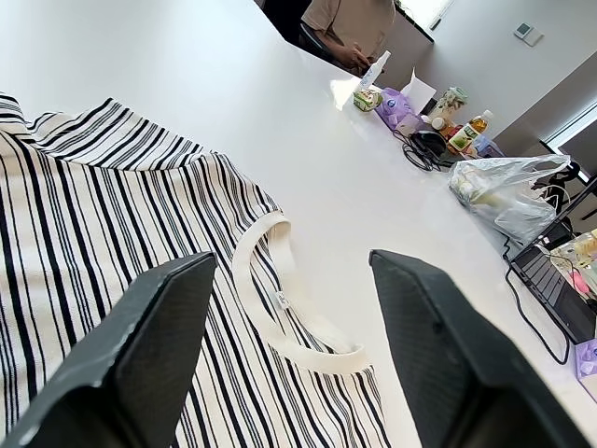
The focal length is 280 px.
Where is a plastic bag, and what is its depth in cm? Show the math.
Location: (492, 187)
Endpoints: (509, 158), (513, 238)
Size in pixels = sqrt((513 - 509)**2 + (238 - 158)**2) = 80 px
True size ~ 19.3 cm
Distance from the camera = focal length * true size / size in pixels = 280 * 19.3 / 80 = 67.5 cm
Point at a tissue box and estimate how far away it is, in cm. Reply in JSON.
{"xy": [588, 349], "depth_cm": 50.6}
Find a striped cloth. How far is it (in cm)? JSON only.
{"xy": [108, 196], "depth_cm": 21.1}
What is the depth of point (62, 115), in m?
0.23
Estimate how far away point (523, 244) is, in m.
0.68
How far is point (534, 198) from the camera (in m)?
0.66
